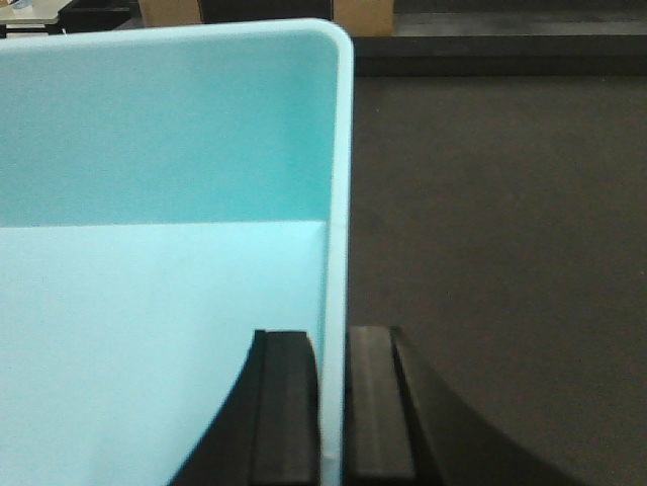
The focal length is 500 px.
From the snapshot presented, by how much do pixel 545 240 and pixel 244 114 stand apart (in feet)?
1.742

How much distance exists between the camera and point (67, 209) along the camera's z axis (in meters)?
0.249

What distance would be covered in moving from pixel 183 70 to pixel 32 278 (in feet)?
0.427

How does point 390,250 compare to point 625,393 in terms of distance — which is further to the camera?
point 390,250

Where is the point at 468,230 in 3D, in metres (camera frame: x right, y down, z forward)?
(0.191, 0.006, 0.649)

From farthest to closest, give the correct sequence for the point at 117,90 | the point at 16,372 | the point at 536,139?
the point at 536,139 → the point at 16,372 → the point at 117,90

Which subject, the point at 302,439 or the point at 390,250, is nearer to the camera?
the point at 302,439

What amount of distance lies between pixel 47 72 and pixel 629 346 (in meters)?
0.562

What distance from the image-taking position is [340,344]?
4.19 inches

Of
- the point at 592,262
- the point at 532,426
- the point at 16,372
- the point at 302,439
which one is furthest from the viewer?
the point at 592,262

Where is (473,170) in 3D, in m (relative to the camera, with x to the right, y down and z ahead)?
(0.223, -0.080, 0.735)

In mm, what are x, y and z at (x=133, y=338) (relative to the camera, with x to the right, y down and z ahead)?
(-84, 51, 228)

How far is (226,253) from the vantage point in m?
0.251

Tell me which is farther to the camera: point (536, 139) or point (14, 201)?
point (536, 139)

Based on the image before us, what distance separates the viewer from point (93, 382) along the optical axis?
220 millimetres

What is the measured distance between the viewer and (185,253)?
251 mm

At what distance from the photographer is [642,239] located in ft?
2.038

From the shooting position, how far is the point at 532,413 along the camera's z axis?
18.67 inches

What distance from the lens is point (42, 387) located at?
0.726 feet

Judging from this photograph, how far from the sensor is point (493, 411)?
1.566 ft

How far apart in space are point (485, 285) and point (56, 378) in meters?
0.476

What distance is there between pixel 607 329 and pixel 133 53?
536 millimetres

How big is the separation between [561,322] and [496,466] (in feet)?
1.762
